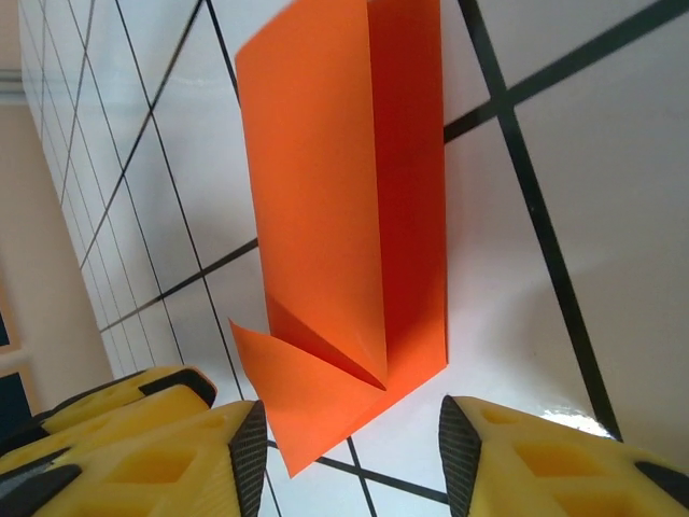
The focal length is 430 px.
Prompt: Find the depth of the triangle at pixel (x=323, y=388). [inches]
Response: Around 5.4 inches

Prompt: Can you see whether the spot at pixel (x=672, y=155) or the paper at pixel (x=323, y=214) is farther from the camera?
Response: The paper at pixel (x=323, y=214)

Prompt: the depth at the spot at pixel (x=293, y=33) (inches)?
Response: Around 4.8 inches

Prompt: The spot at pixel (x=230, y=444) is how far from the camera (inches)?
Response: Around 2.8 inches

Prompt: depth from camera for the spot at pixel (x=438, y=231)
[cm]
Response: Around 10.7 centimeters

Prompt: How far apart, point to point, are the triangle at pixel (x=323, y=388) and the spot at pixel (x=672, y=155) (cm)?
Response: Around 10.8 centimeters

